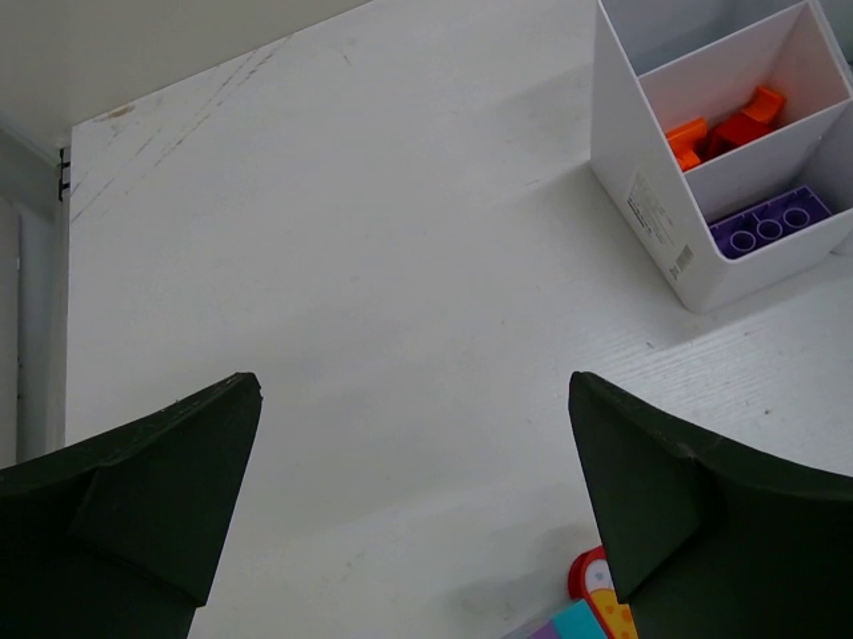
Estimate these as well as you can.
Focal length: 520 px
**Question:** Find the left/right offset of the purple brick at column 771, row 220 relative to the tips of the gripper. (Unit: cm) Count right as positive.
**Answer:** 19.9

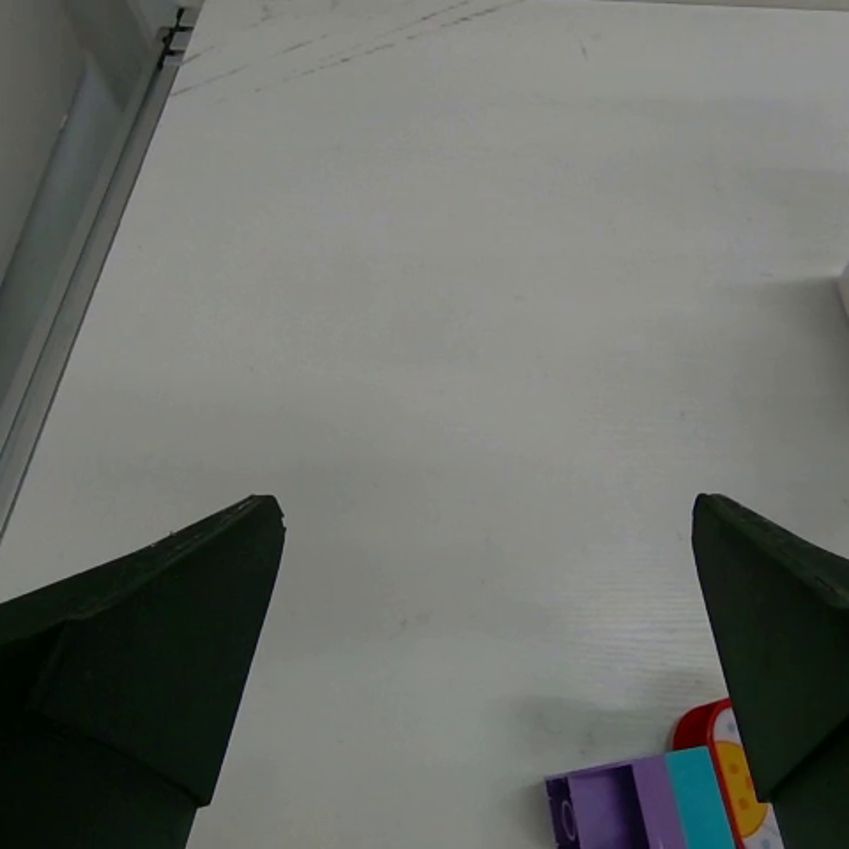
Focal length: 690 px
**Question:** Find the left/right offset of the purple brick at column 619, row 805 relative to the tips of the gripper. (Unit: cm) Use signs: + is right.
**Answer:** 4.5

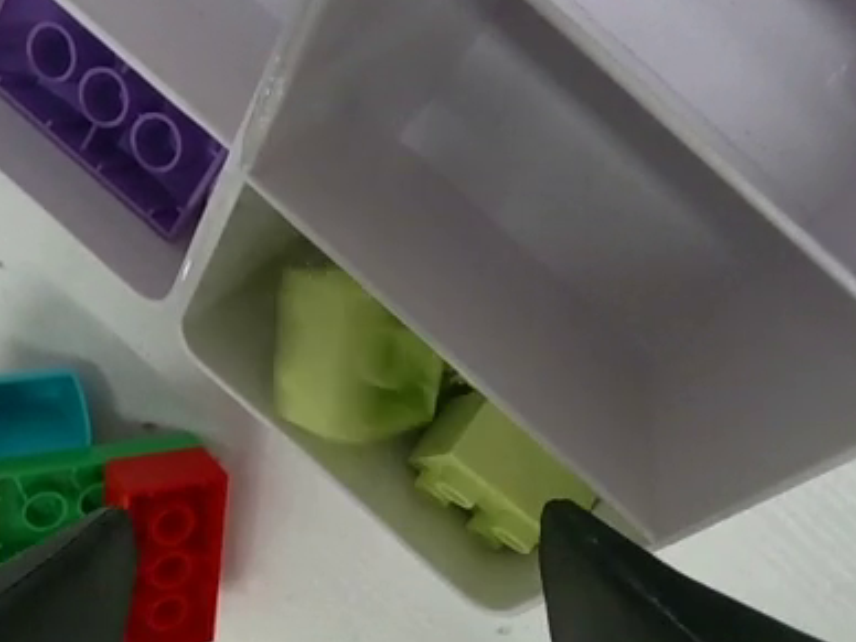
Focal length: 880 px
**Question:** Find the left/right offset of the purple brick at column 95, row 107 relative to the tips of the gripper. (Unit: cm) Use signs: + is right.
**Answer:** -5.6

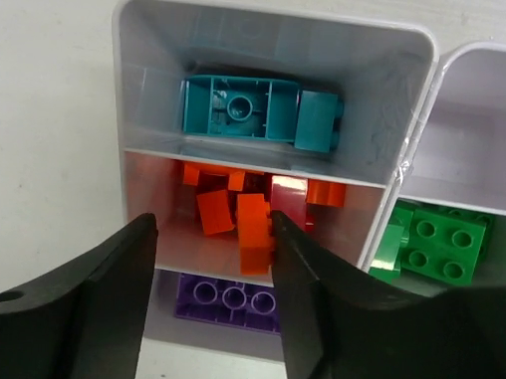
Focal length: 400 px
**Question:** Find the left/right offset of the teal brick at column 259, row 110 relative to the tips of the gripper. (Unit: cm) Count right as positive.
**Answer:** 2.3

